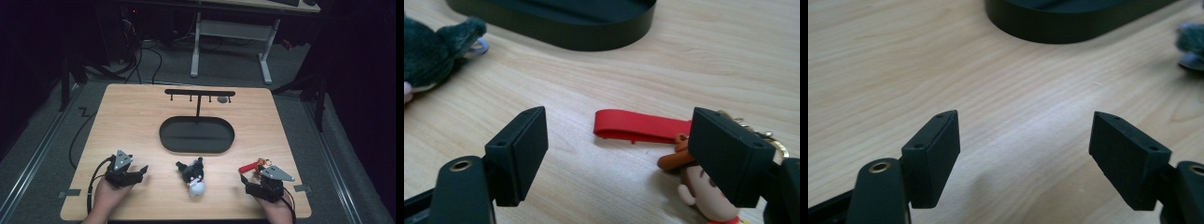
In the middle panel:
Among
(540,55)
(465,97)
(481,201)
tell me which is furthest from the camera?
(540,55)

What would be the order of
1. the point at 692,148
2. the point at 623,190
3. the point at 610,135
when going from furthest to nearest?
1. the point at 610,135
2. the point at 623,190
3. the point at 692,148

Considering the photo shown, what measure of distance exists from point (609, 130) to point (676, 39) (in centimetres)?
15.0

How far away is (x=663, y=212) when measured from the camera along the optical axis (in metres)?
0.118

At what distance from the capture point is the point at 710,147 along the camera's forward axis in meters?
0.080

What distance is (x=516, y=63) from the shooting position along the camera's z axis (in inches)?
7.77

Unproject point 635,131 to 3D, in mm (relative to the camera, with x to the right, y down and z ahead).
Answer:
(23, 14, 137)

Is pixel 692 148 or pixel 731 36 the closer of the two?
pixel 692 148

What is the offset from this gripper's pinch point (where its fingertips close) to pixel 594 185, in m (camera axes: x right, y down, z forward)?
(-0.014, 0.039, 0.014)

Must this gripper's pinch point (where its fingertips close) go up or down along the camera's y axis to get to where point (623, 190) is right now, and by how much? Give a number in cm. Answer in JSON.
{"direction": "down", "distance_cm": 4.2}

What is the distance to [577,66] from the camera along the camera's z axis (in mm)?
195

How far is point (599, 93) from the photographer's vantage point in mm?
174

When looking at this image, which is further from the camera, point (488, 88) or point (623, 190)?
point (488, 88)

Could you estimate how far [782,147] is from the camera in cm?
14.4

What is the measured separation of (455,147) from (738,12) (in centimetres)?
34.6

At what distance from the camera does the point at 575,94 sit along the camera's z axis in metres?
0.173

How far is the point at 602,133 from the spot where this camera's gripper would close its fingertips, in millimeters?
37

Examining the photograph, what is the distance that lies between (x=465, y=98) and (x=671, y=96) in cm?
17.3

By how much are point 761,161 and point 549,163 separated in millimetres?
112

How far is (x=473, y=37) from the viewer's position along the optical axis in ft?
0.596

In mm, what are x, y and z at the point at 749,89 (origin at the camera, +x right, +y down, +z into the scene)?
(132, -20, 180)

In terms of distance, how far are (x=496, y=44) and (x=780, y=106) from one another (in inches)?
10.78

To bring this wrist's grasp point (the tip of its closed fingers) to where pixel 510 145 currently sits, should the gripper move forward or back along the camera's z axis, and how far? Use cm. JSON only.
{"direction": "back", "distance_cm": 4.7}

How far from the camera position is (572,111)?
0.162 m

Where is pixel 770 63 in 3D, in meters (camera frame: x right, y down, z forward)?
(0.170, -0.049, 0.203)

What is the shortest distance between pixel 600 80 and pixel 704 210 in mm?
124

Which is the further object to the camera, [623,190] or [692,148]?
[623,190]
